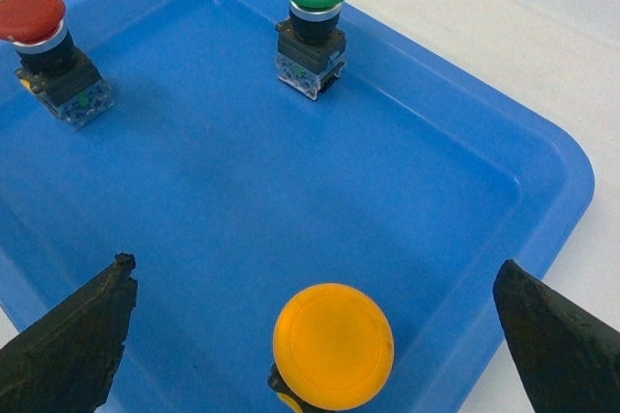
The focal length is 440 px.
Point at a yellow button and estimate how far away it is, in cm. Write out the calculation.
Location: (333, 347)
Opposite edges: (334, 283), (334, 411)
Span in pixels = 411 - 283 = 128 px
Actual span ≈ 3.8 cm
Depth = focal length × actual span / span in pixels = 440 × 3.8 / 128 = 13.1 cm
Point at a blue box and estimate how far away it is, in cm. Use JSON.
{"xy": [532, 139], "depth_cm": 23.6}
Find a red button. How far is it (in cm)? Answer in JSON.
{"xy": [26, 17], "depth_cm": 21.8}
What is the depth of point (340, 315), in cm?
14.2
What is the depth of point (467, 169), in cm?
25.6
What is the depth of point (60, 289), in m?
0.210
